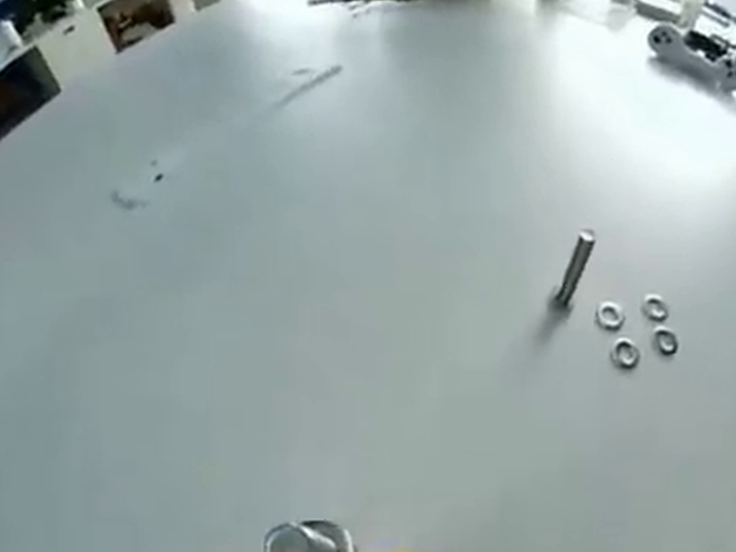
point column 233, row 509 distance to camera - 0.196 meters.
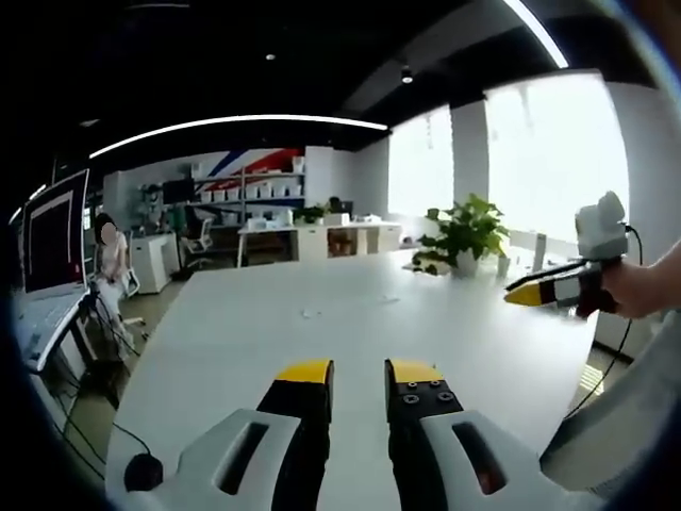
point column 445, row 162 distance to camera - 2.978 meters.
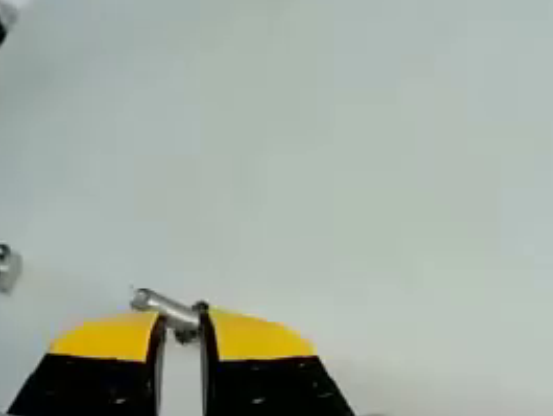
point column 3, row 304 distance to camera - 0.265 meters.
